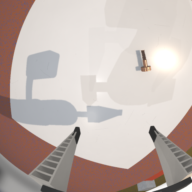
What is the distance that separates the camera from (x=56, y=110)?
0.557 feet

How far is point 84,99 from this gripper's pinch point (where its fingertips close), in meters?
0.072

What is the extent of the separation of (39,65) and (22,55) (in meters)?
0.052

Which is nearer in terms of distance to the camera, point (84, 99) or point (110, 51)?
point (110, 51)

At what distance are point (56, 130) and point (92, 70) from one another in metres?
0.148

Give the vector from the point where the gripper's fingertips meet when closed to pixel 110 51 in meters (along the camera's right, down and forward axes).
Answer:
(-0.004, -0.104, 0.013)

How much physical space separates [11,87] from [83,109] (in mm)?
181

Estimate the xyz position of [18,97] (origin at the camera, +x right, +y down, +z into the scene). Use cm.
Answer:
(-17.8, 0.2, 17.3)

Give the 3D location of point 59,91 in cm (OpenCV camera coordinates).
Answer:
(-6.0, -0.7, 15.4)

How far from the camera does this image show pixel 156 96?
13.8cm

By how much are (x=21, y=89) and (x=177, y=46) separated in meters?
0.299

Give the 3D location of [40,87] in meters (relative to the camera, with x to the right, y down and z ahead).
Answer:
(-0.100, -0.015, 0.156)

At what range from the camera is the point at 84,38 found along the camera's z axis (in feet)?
0.393

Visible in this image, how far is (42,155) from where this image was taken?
25.8cm

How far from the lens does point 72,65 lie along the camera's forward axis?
0.136 metres

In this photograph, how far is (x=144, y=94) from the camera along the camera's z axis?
0.456ft

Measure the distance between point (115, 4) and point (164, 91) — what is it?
15.7 centimetres

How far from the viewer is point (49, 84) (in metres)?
0.151

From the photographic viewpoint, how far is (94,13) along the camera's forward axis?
10.3 centimetres

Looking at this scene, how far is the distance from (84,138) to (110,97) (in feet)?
0.342

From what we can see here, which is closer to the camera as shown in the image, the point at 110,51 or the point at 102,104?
the point at 110,51

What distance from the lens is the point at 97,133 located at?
0.586 feet
